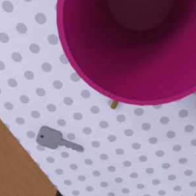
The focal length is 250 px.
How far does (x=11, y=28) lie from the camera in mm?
227

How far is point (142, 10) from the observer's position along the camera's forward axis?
202 millimetres

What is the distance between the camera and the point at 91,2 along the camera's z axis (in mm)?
156

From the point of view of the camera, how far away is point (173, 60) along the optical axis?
0.500 ft

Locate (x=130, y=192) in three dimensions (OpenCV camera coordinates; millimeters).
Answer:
(41, 120, 313)

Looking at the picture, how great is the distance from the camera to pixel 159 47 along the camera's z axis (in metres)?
0.17

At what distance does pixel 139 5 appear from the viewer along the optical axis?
7.87 inches

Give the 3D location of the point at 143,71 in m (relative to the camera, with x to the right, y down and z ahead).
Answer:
(0.029, -0.017, 0.155)

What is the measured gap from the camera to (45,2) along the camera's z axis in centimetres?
21.2

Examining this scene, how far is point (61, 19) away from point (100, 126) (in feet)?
0.55

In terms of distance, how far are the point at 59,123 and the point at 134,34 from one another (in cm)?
12.8

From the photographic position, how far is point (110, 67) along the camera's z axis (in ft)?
0.49

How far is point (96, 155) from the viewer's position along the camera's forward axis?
28.9cm

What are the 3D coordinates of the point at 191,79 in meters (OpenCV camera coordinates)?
(0.050, -0.010, 0.128)
